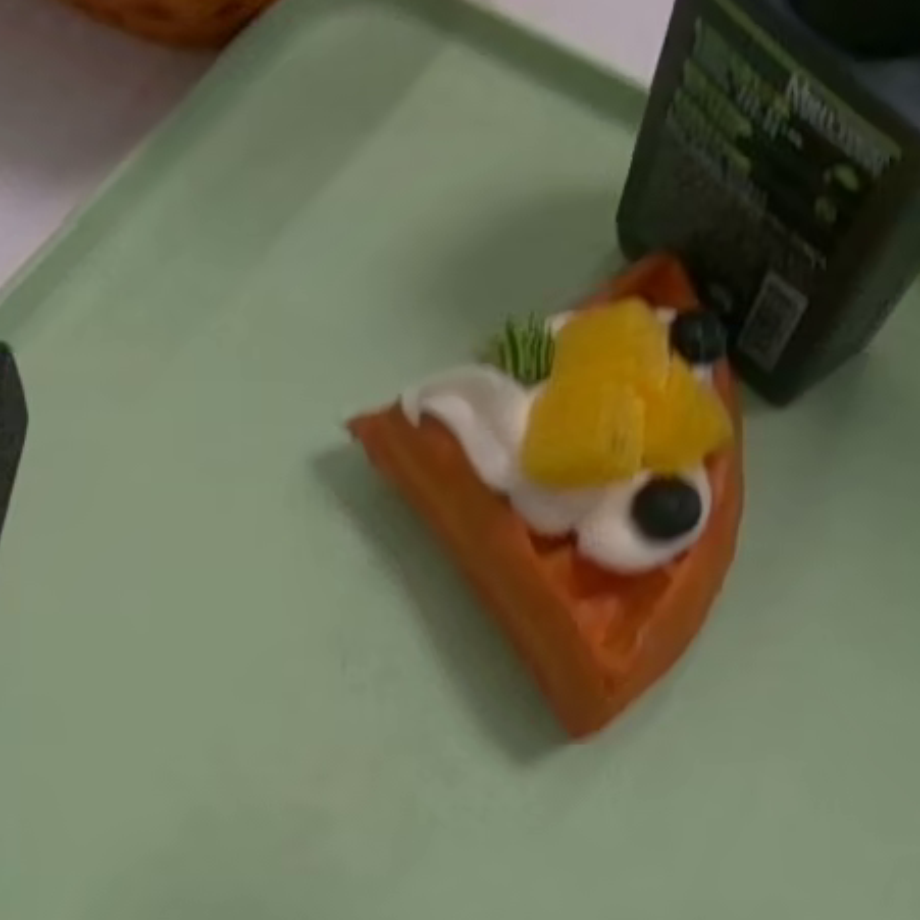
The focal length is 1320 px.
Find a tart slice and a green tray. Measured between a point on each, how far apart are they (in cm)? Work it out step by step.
Tart slice: pixel (551, 451), depth ~ 25.2 cm
Green tray: pixel (317, 910), depth ~ 26.4 cm
Gap in the image plane ~ 10.3 cm
Depth gap = 26.4 - 25.2 = 1.2 cm
Distance = sqrt(gap in the image plane**2 + depth gap**2) = sqrt(10.3**2 + 1.2**2) = 10.4 cm
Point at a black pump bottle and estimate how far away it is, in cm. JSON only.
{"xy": [851, 80], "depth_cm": 22.8}
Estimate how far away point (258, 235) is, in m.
0.334
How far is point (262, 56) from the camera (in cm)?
35.6
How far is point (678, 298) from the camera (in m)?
0.288
